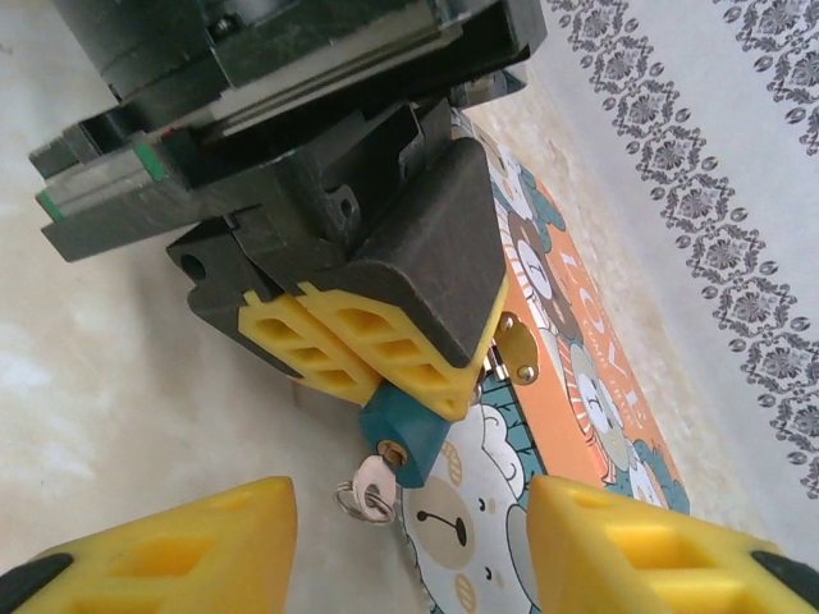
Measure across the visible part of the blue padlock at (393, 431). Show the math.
Actual size ≈ 2.2 cm
Endpoints: (363, 411), (434, 460)
Apparent size = √((434 − 363)² + (460 − 411)²) = 86 px
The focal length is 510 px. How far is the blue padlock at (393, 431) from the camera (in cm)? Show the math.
Distance = focal length × actual size ÷ apparent size = 510 × 2.2 ÷ 86 = 13.0 cm
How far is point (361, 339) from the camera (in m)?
0.105
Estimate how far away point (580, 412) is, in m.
0.156
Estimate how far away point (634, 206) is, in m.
0.563
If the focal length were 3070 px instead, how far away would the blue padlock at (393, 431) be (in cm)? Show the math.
Distance = focal length × actual size ÷ apparent size = 3070 × 2.2 ÷ 86 = 78.5 cm
